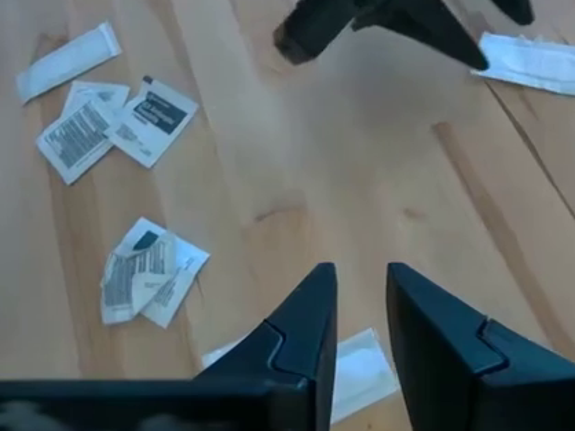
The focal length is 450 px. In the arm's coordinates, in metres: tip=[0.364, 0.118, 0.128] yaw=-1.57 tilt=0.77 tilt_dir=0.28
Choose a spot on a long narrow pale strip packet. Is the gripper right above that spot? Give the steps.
Long narrow pale strip packet: at (92, 47)
Going straight down, the gripper lands at: (415, 338)
Offset right in the image ~ -0.237 m
Offset up in the image ~ 0.225 m
Image right, in the arm's axes = (cos(yaw), sin(yaw)) = (cos(-1.57), sin(-1.57)) = (0.001, -1.000)
Image up, in the arm's axes = (-sin(yaw), cos(yaw)) = (1.000, 0.001)
Move = offset right * image right + offset up * image up = -0.237 * (0.001, -1.000) + 0.225 * (1.000, 0.001) = (0.225, 0.237) m
New position = tip + move = (0.364, 0.118) + (0.225, 0.237) = (0.589, 0.355) m
Length of the move = sqrt(0.225**2 + 0.237**2) = 0.327 m
Lined up (within 0.02 m)? 0.327 >= 0.02, so no
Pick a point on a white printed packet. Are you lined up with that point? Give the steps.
White printed packet: at (157, 114)
Going straight down, the gripper lands at: (415, 338)
Offset right in the image ~ -0.169 m
Offset up in the image ~ 0.154 m
Image right, in the arm's axes = (cos(yaw), sin(yaw)) = (cos(-1.57), sin(-1.57)) = (0.001, -1.000)
Image up, in the arm's axes = (-sin(yaw), cos(yaw)) = (1.000, 0.001)
Move = offset right * image right + offset up * image up = -0.169 * (0.001, -1.000) + 0.154 * (1.000, 0.001) = (0.154, 0.169) m
New position = tip + move = (0.364, 0.118) + (0.154, 0.169) = (0.518, 0.287) m
Length of the move = sqrt(0.154**2 + 0.169**2) = 0.229 m
Lined up (within 0.02 m)? 0.229 >= 0.02, so no
